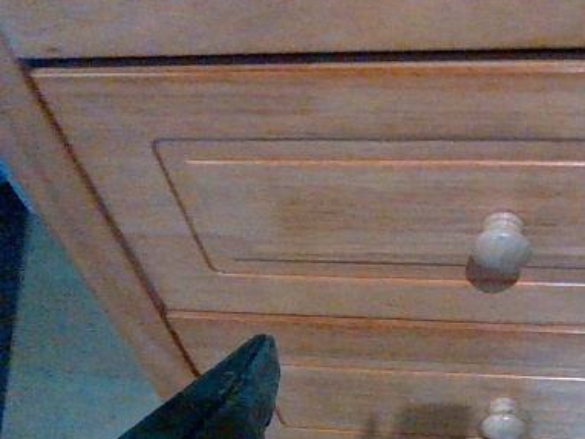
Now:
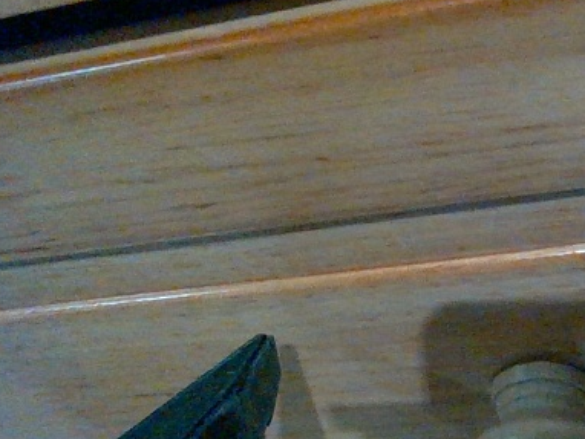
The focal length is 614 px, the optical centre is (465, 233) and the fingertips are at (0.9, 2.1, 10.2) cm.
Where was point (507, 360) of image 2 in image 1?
[491, 211]
